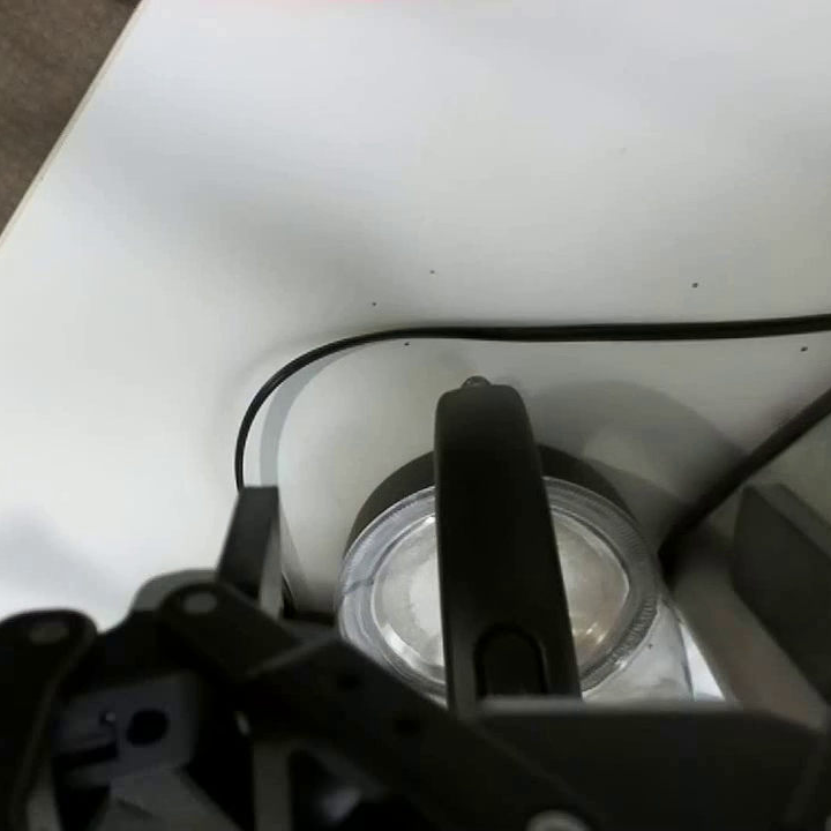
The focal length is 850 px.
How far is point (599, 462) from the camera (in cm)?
41.0
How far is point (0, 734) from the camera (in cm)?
8.9
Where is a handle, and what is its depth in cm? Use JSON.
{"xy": [494, 541], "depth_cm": 25.3}
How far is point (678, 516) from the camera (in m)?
0.424
